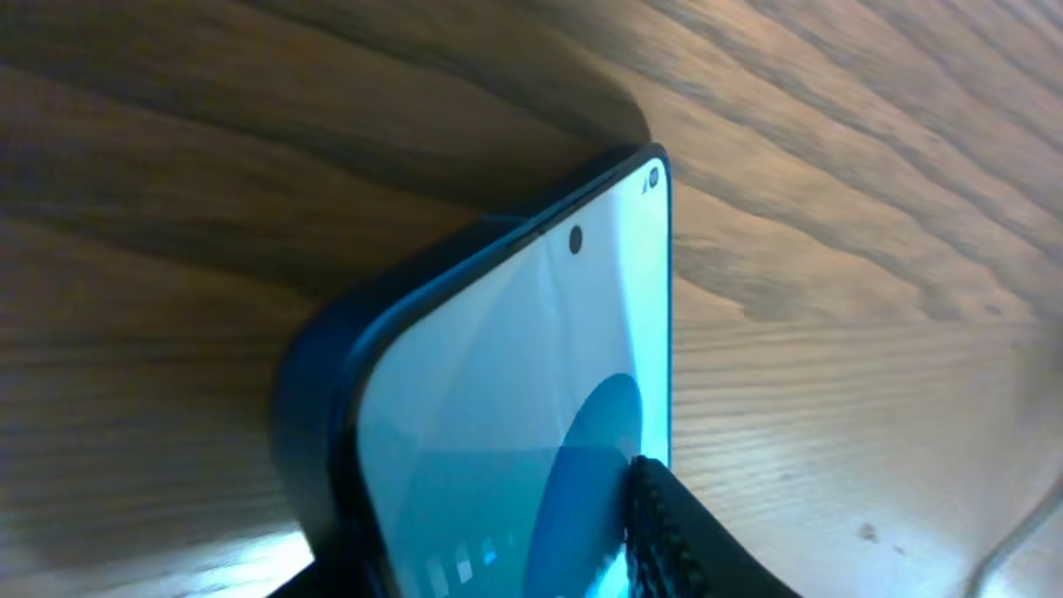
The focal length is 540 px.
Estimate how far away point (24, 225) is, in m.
0.059
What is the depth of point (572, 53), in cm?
8.3
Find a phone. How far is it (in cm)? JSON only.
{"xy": [474, 391], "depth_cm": 6.4}
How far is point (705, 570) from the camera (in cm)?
6.5
